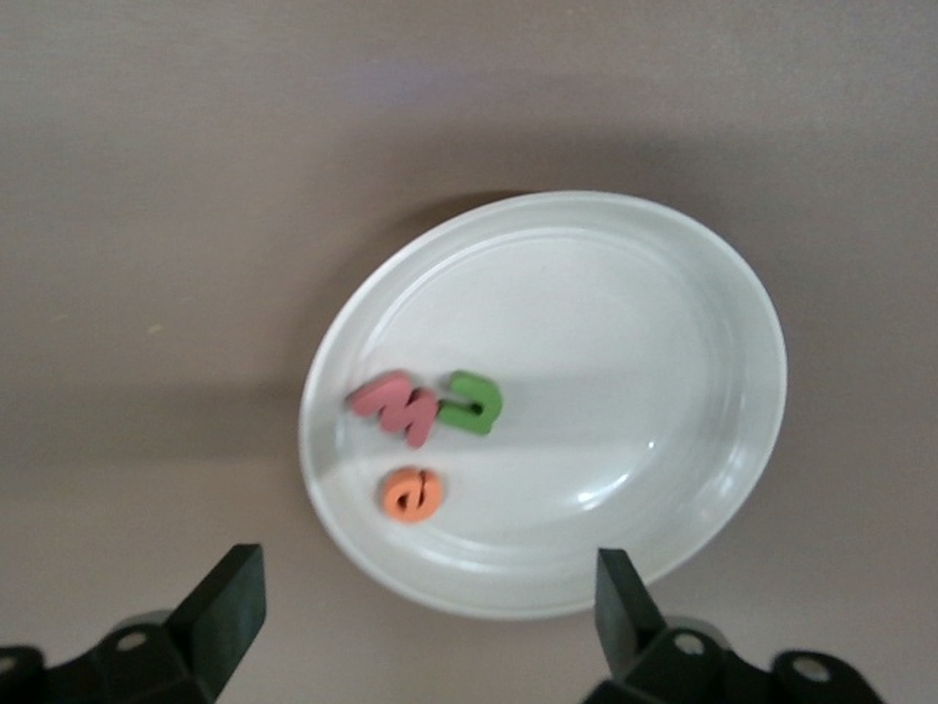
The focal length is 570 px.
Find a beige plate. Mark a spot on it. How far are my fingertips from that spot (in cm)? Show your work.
Where the fingertips would meet: at (435, 561), depth: about 16.4 cm
Beige plate: at (617, 368), depth: about 24.3 cm
Forward = object depth - fingertip depth = 24.3 - 16.4 = 7.9 cm
Right of the fingertips: about 7.3 cm
Down from the fingertips: about -5.4 cm
Straight-line distance = sqrt(forward^2 + right^2 + down^2) = sqrt(7.9^2 + 7.3^2 + (-5.4)^2) = 12.0 cm
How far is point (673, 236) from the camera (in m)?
0.204
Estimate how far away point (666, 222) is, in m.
0.200
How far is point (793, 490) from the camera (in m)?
0.289
